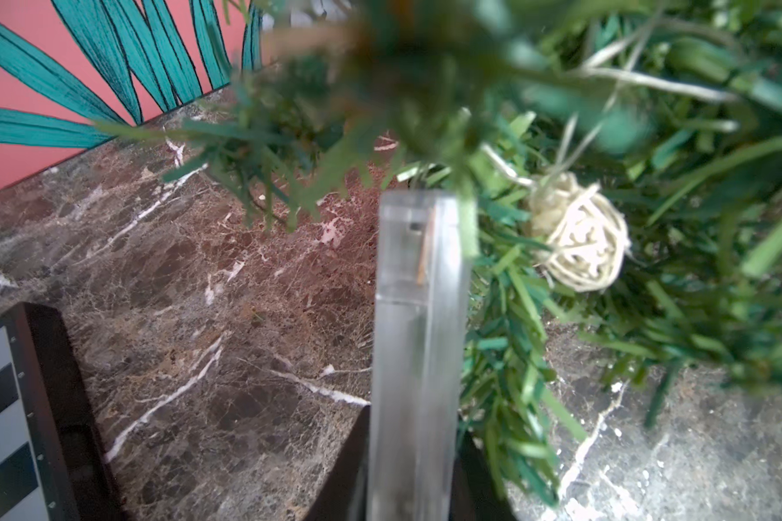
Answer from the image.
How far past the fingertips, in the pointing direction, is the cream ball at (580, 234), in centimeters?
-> 1.2 cm.
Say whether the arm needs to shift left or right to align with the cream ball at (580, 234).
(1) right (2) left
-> (1)
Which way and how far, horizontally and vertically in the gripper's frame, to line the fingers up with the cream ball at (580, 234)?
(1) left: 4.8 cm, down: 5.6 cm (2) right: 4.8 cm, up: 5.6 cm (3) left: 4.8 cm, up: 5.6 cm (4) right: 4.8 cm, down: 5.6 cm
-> (2)
